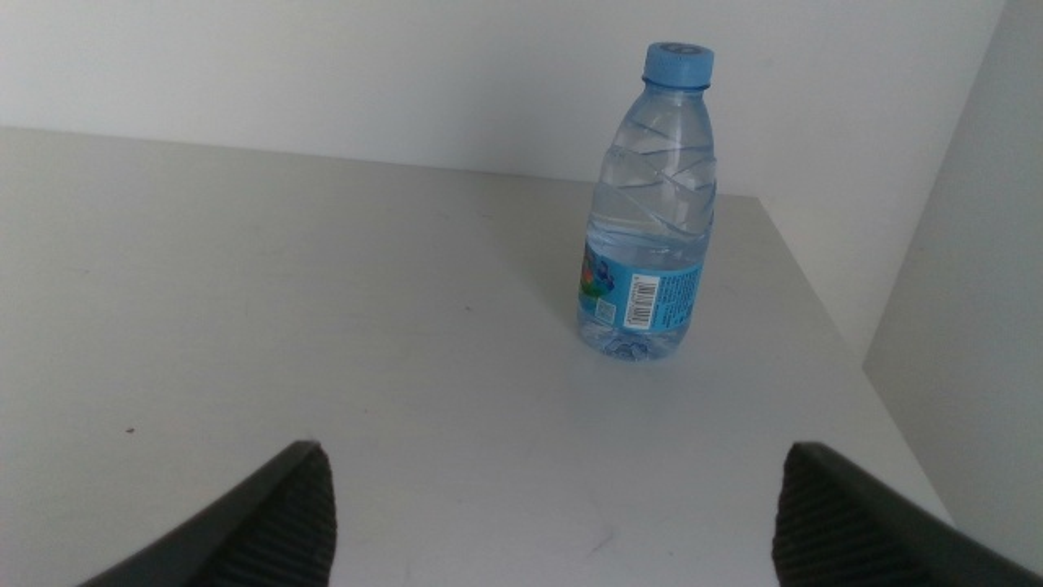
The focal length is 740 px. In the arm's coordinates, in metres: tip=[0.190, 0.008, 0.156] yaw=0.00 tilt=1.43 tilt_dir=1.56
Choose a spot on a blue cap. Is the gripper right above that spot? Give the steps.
Blue cap: pixel (678, 62)
Going straight down, the gripper lands: below the picture
Error right in the picture ≈ 0.063 m
Error up in the picture ≈ 0.266 m
Picture right, in the arm's axes = (cos(yaw), sin(yaw)) = (cos(0.00), sin(0.00)) = (1.000, 0.000)
Picture up, in the arm's axes = (-sin(yaw), cos(yaw)) = (0.000, 1.000)
Move = error right * picture right + error up * picture up = 0.063 * (1.000, 0.000) + 0.266 * (0.000, 1.000) = (0.063, 0.266) m
Goal = tip + move = (0.190, 0.008) + (0.063, 0.266) = (0.253, 0.274) m
Length of the move = sqrt(0.063^2 + 0.266^2) = 0.273 m
Lined up (within 0.02 m)? 0.273 >= 0.02, so no
